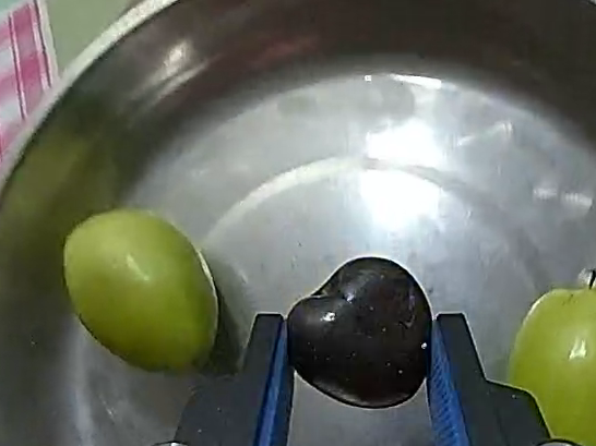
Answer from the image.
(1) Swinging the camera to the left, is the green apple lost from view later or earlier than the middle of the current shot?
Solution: earlier
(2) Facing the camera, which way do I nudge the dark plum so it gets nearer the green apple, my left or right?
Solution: left
